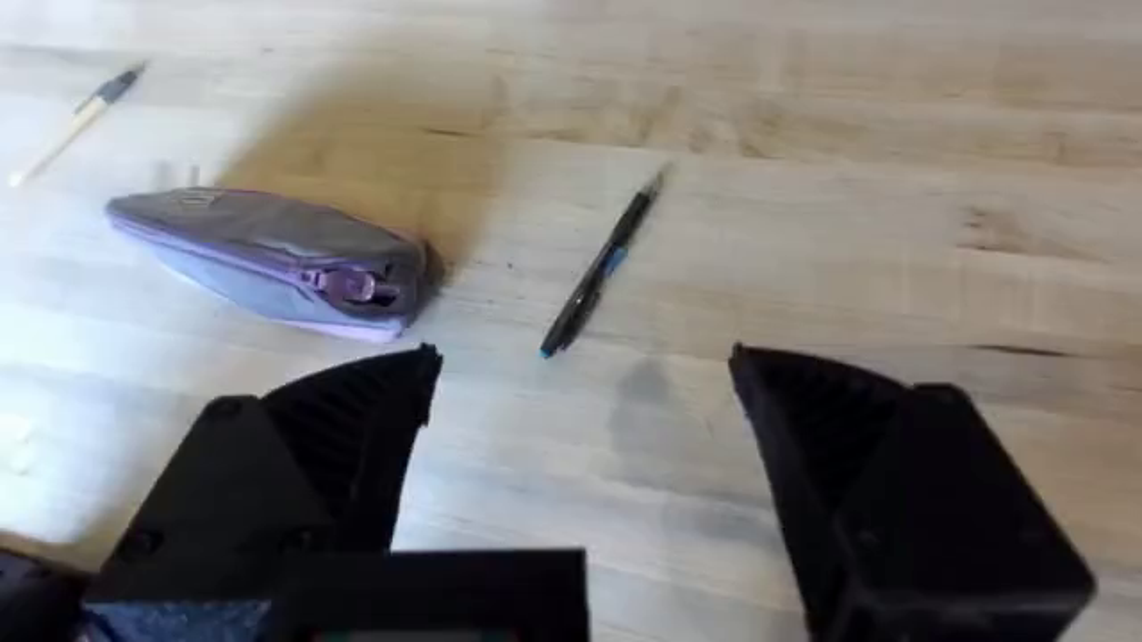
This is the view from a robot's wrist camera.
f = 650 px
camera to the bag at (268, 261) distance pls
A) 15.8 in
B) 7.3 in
A

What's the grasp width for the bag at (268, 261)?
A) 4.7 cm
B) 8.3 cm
B

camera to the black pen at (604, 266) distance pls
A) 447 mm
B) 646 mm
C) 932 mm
A

